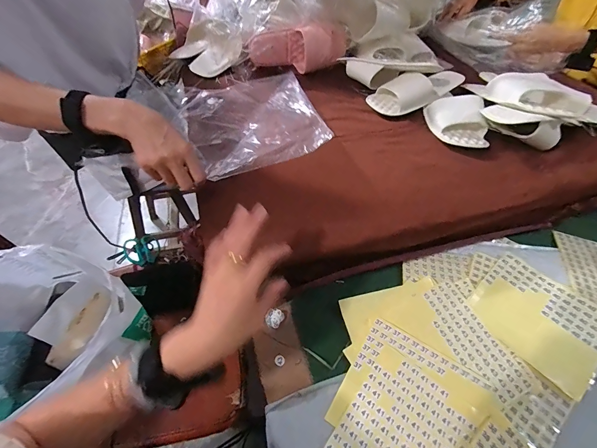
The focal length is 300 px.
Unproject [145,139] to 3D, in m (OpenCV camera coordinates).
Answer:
(-0.206, -0.114, 0.400)

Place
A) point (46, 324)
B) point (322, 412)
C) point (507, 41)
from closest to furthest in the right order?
1. point (322, 412)
2. point (46, 324)
3. point (507, 41)

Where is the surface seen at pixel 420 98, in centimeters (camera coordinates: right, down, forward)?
(25.5, -26.2, 62.2)

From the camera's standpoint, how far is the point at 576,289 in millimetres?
483

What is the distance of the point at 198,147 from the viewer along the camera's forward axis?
511 mm

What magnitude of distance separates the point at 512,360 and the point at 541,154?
1.281 feet

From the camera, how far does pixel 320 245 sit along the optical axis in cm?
44.3

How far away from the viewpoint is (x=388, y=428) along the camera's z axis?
0.369 metres

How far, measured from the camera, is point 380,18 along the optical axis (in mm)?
625

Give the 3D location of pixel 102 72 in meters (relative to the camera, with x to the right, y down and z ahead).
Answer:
(-0.443, -0.342, 0.673)

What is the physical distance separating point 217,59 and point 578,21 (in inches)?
44.65

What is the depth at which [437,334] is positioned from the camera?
17.12 inches

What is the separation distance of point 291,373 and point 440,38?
37.19 inches

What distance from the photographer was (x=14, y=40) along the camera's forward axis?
0.493 meters

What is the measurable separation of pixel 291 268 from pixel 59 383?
34.6cm

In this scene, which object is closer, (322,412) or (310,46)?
(322,412)

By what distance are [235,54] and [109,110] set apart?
433 mm

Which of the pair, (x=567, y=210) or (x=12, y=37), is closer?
(x=12, y=37)

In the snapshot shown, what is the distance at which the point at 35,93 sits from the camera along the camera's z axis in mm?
430

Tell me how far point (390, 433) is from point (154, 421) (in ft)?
1.475

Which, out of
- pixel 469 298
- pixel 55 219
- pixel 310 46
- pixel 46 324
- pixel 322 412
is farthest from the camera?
pixel 55 219

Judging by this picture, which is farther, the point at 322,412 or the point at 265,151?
the point at 265,151

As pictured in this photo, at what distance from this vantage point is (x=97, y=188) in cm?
143.2
